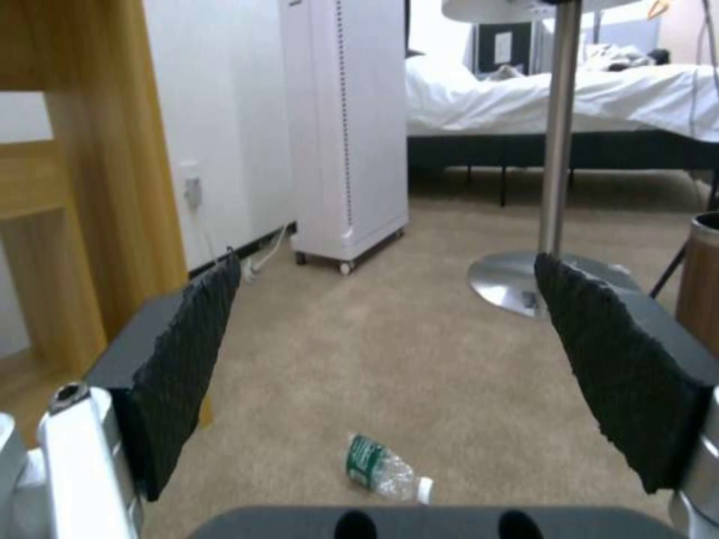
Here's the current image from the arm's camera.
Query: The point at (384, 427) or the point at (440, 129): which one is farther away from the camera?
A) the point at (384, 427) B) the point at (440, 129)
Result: B
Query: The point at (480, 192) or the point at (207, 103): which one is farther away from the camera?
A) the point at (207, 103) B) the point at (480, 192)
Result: B
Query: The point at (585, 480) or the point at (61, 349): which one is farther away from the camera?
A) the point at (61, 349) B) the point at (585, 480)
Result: A
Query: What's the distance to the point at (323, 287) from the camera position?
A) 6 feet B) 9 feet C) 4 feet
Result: C
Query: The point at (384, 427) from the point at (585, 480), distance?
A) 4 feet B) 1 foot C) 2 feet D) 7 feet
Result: B
